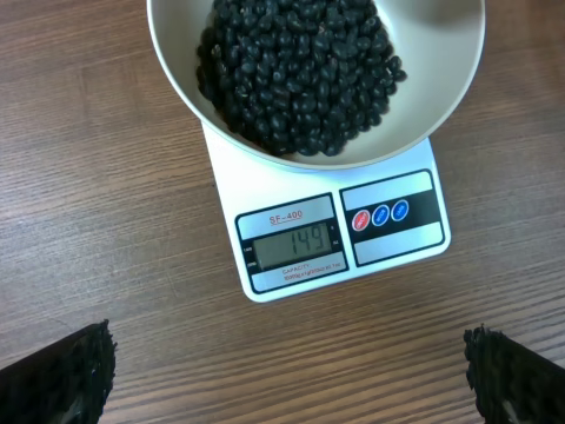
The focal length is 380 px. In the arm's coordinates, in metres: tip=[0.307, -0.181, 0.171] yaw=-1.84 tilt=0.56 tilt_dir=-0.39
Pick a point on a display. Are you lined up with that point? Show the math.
Display: pixel (284, 247)
Spot straight below the gripper: (279, 287)
Gap right in the picture ~ 0.003 m
Gap up in the picture ~ 0.027 m
Picture right, in the arm's axes = (cos(yaw), sin(yaw)) = (cos(-1.84), sin(-1.84)) = (-0.266, -0.964)
Picture up, in the arm's axes = (-sin(yaw), cos(yaw)) = (0.964, -0.266)
Move = gap right * picture right + gap up * picture up = 0.003 * (-0.266, -0.964) + 0.027 * (0.964, -0.266) = (0.025, -0.010) m
Goal = tip + move = (0.307, -0.181) + (0.025, -0.010) = (0.332, -0.191) m
Distance to move = sqrt(0.025**2 + (-0.010)**2) = 0.027 m
Lined up (within 0.02 m)? 0.027 >= 0.02, so no
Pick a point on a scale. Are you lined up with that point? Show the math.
Scale: pixel (326, 225)
Spot straight below the gripper: (279, 287)
Gap right in the picture ~ 0.032 m
Gap up in the picture ~ 0.042 m
Picture right, in the arm's axes = (cos(yaw), sin(yaw)) = (cos(-1.84), sin(-1.84)) = (-0.266, -0.964)
Picture up, in the arm's axes = (-sin(yaw), cos(yaw)) = (0.964, -0.266)
Move = gap right * picture right + gap up * picture up = 0.032 * (-0.266, -0.964) + 0.042 * (0.964, -0.266) = (0.032, -0.042) m
Goal = tip + move = (0.307, -0.181) + (0.032, -0.042) = (0.339, -0.223) m
Distance to move = sqrt(0.032**2 + (-0.042)**2) = 0.053 m
Lined up (within 0.02 m)? 0.053 >= 0.02, so no
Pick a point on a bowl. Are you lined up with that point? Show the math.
Bowl: pixel (436, 27)
Spot straight below the gripper: (279, 287)
Gap right in the picture ~ 0.089 m
Gap up in the picture ~ 0.157 m
Picture right, in the arm's axes = (cos(yaw), sin(yaw)) = (cos(-1.84), sin(-1.84)) = (-0.266, -0.964)
Picture up, in the arm's axes = (-sin(yaw), cos(yaw)) = (0.964, -0.266)
Move = gap right * picture right + gap up * picture up = 0.089 * (-0.266, -0.964) + 0.157 * (0.964, -0.266) = (0.128, -0.128) m
Goal = tip + move = (0.307, -0.181) + (0.128, -0.128) = (0.435, -0.309) m
Distance to move = sqrt(0.128**2 + (-0.128)**2) = 0.181 m
Lined up (within 0.02 m)? 0.181 >= 0.02, so no
